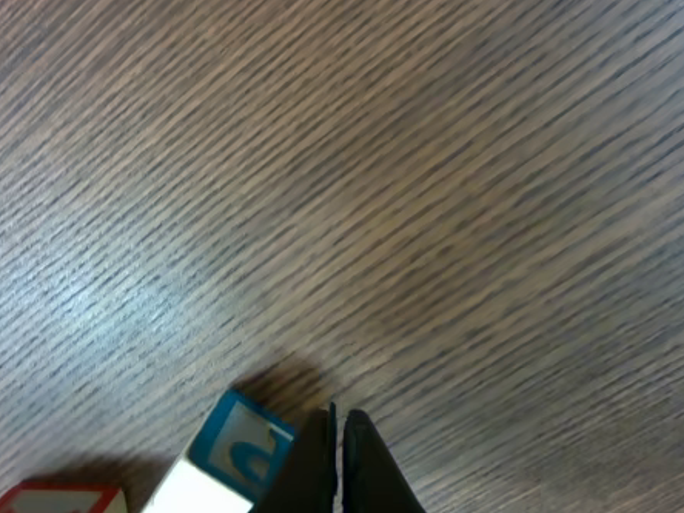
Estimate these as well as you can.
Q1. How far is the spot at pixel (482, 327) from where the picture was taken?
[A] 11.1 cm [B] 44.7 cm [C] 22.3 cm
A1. A

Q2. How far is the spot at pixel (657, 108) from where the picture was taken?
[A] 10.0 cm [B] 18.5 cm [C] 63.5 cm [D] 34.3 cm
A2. A

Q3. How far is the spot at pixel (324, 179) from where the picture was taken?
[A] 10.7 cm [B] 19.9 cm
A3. A

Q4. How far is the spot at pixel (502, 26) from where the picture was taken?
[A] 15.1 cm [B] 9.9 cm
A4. B

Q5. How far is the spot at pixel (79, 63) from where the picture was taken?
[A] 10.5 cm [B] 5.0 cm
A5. A

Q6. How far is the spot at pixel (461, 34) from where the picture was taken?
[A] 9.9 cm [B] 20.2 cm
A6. A

